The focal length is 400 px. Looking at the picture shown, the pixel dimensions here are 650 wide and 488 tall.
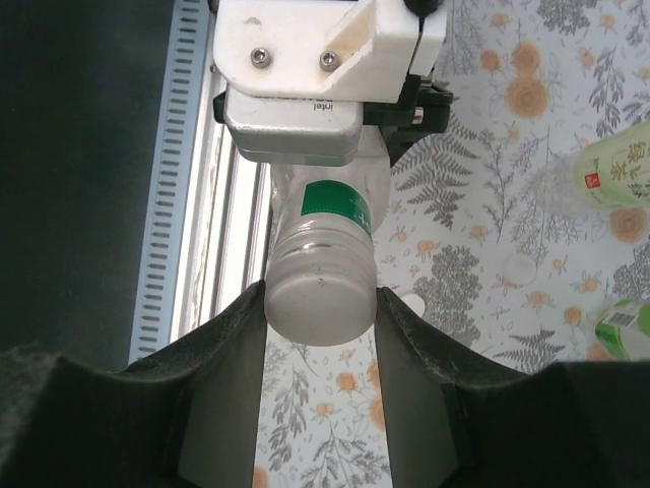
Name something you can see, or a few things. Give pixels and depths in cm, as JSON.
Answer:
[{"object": "white bottle cap", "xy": [317, 303], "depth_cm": 13.0}, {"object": "loose white cap", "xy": [520, 266], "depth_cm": 42.3}]

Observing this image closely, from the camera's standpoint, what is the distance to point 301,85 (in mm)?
114

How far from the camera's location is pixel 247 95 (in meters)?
0.117

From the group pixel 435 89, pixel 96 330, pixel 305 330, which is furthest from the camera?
pixel 96 330

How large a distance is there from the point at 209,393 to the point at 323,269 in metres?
0.060

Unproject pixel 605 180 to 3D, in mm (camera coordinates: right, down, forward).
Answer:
(221, -49, 314)

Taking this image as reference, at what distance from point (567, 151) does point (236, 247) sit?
0.369 m

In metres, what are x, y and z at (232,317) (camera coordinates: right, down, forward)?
(-0.026, 0.020, 0.108)

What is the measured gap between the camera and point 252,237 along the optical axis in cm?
42.3

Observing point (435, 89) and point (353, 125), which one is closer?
point (353, 125)

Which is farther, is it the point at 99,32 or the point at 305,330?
the point at 99,32

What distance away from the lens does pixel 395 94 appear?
111mm

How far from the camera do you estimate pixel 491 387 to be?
45 mm

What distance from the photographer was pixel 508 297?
423mm

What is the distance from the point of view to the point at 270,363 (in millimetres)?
421

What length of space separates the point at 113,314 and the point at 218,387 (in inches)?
15.80

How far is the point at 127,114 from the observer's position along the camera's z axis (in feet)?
1.391

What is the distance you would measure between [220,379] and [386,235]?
35.5 cm
